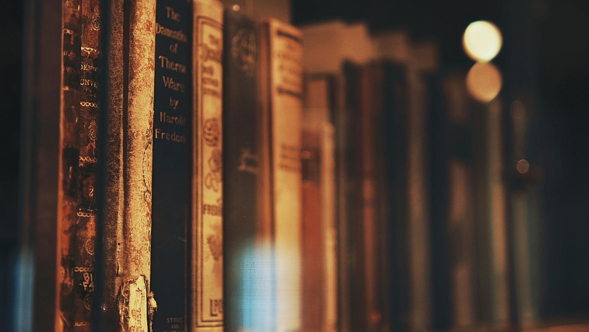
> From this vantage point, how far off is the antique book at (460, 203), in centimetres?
75.9 cm.
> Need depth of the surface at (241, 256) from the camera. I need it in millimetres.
562 mm.
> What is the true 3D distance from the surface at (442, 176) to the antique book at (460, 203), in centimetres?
3.2 cm.
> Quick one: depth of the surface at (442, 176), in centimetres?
74.2 cm.
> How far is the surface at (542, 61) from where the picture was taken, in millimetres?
875 mm.
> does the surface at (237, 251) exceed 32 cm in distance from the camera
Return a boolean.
True
